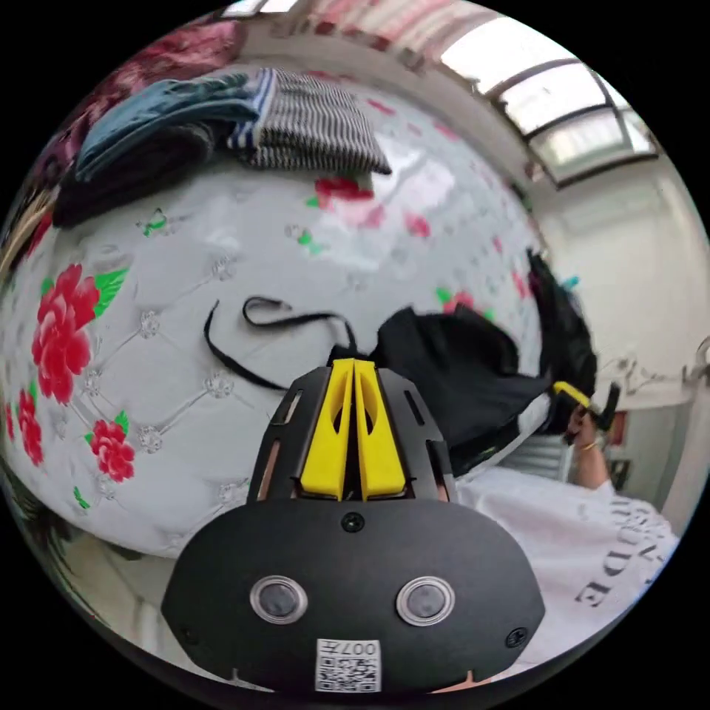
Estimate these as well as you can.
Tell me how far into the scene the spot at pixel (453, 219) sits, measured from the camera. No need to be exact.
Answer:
That's 0.47 m.
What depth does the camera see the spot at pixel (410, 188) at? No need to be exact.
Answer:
I'd estimate 0.40 m.
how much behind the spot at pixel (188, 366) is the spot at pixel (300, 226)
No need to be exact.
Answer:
Around 0.08 m deeper.
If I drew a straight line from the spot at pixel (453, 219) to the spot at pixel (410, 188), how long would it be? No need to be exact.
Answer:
My estimate is 0.16 m.
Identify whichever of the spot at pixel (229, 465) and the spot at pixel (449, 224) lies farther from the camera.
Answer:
It's the spot at pixel (449, 224).
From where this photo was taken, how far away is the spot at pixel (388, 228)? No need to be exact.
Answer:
About 0.35 m.
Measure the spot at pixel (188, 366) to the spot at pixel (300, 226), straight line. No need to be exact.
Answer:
I'd say 0.25 m.
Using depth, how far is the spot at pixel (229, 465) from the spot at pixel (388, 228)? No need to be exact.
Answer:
approx 0.46 m
